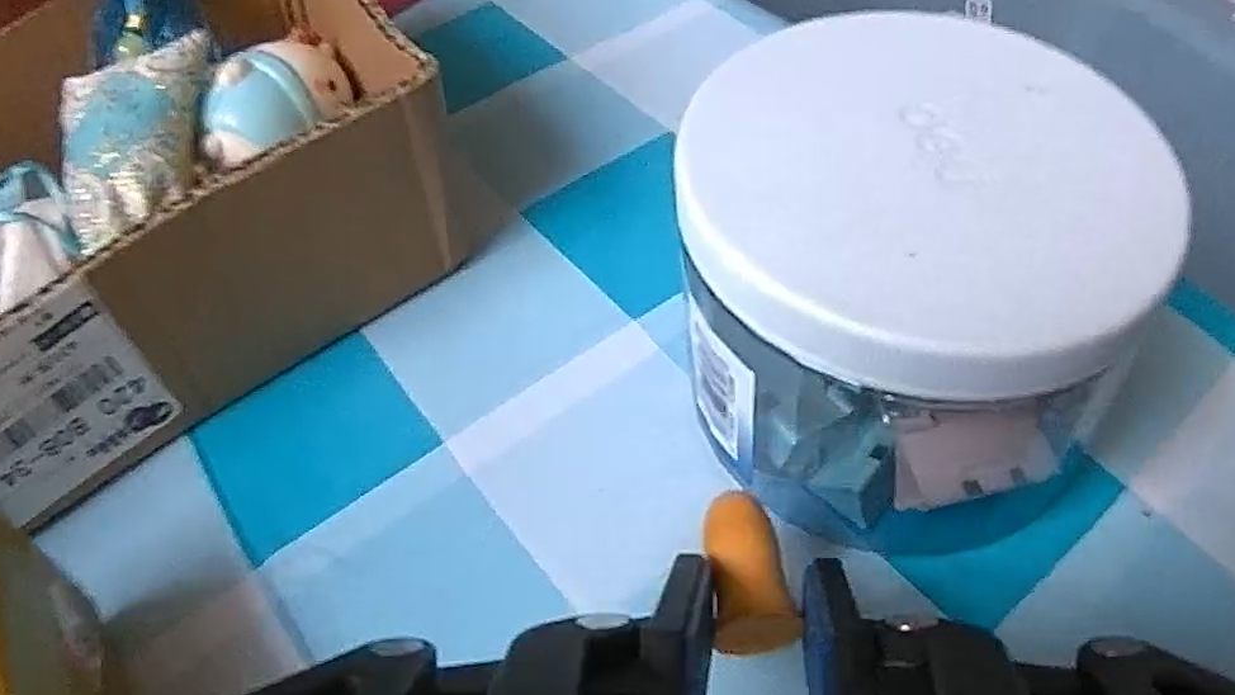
Operator: Pulling the white lid toward the side edge of the photo it's closest to: left or right?
Robot: right
Operator: Scanning this image left to right, as in English, would you reach the white lid after or before the centre?
Robot: after
